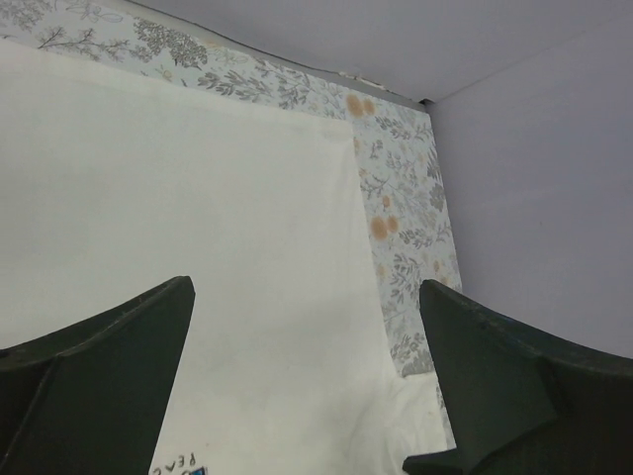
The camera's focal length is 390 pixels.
Tell me if the spot at 224,198 is farther away than the spot at 264,98.
(a) No (b) Yes
Answer: (a)
Of the spot at 40,441 and the spot at 471,164, which lies nearer to the camera?
(a) the spot at 471,164 (b) the spot at 40,441
Answer: (b)
In terms of distance to the camera, which is greater: the spot at 461,106 or the spot at 514,405?
(a) the spot at 461,106 (b) the spot at 514,405
Answer: (a)
